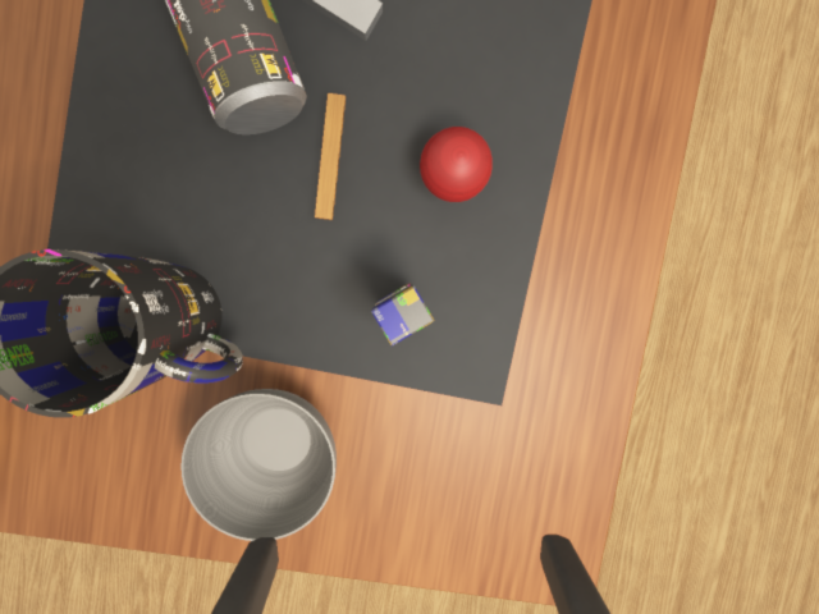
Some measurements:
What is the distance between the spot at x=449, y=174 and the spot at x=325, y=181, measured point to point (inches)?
3
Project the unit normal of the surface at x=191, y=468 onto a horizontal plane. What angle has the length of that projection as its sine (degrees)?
85
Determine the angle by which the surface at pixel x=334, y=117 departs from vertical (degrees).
89
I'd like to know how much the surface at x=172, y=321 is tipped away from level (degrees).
89
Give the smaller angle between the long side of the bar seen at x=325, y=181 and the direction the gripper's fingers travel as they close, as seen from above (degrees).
83
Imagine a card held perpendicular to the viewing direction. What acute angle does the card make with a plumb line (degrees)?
85
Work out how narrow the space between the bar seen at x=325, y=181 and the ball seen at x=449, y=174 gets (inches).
2
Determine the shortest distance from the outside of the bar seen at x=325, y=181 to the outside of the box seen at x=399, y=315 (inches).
2
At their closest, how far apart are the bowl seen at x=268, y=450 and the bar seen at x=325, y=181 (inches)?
4
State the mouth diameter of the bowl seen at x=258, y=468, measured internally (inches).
3
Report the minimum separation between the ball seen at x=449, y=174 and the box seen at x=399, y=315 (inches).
2
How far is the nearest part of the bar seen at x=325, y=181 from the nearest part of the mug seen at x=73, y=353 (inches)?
3
